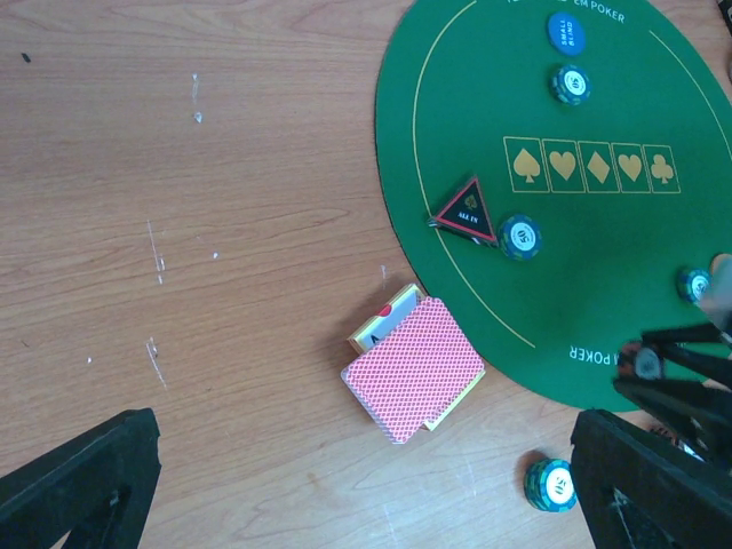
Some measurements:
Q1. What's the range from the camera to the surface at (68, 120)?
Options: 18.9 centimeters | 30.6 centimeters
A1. 30.6 centimeters

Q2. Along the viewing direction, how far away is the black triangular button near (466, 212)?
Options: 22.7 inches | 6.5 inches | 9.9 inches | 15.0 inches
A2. 15.0 inches

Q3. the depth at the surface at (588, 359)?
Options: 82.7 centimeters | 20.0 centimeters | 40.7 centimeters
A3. 40.7 centimeters

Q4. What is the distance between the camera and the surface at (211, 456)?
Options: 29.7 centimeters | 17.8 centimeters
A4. 29.7 centimeters

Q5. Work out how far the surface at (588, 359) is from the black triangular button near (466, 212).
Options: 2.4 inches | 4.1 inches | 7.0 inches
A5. 7.0 inches

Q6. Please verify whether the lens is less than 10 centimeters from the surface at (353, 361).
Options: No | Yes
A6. No

